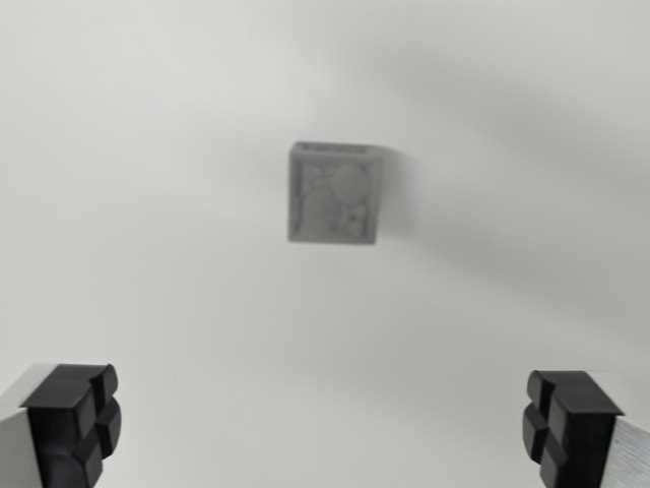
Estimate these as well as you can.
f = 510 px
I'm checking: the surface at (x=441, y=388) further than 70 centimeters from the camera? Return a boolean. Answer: False
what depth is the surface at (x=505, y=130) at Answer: 33.7 centimeters
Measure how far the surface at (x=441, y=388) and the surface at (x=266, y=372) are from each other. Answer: 13.3 centimeters
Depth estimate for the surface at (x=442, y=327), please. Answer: 37.7 centimeters
